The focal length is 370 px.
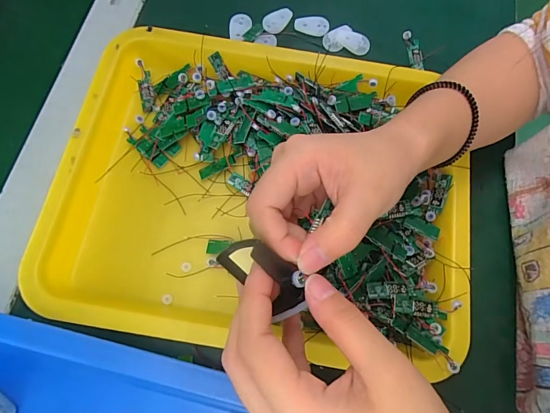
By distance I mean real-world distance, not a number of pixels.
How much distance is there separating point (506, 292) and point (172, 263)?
10.96 inches

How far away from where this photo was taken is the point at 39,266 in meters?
0.276

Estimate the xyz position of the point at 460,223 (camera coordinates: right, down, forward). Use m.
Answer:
(0.148, 0.014, 0.288)

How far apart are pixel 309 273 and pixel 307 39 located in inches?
11.50

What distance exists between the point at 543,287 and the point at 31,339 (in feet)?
1.165

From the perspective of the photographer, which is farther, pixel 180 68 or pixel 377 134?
pixel 180 68

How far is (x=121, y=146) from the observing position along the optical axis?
1.082 feet

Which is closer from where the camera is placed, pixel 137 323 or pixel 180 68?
pixel 137 323

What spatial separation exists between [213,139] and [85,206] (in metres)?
0.119

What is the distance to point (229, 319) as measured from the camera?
273mm

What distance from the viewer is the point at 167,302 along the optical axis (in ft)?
0.956

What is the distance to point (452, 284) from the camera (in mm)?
272

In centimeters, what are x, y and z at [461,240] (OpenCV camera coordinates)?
(14.6, 2.6, 28.2)

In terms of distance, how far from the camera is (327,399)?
0.474ft

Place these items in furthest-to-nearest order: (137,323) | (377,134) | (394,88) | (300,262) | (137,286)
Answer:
1. (394,88)
2. (137,286)
3. (137,323)
4. (377,134)
5. (300,262)

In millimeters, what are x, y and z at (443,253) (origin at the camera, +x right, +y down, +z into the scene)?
(133, 37, 284)

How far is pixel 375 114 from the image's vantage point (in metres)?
0.327

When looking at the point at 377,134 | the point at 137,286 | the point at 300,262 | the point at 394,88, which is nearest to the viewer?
the point at 300,262

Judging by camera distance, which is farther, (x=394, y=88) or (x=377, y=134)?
(x=394, y=88)

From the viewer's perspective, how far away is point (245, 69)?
1.139ft

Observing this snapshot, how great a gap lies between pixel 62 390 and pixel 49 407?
1.3 centimetres

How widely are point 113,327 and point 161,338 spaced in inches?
1.40

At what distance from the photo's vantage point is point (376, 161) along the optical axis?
18.8 cm
